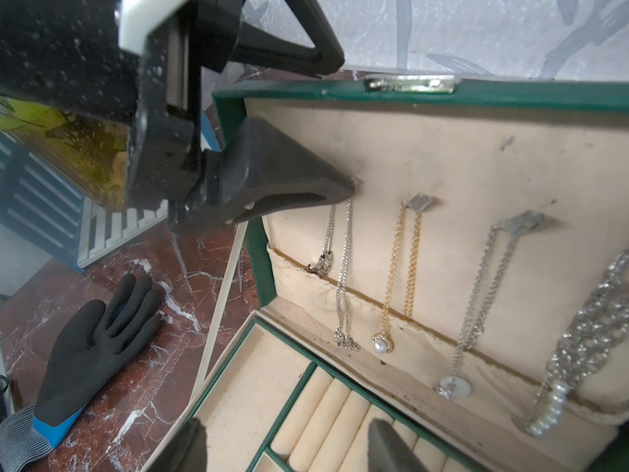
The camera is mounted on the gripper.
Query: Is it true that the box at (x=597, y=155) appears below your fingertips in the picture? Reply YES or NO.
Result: NO
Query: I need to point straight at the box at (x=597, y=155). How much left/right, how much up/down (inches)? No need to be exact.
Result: Right 4 in / up 3 in
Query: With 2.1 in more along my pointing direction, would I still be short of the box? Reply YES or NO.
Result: NO
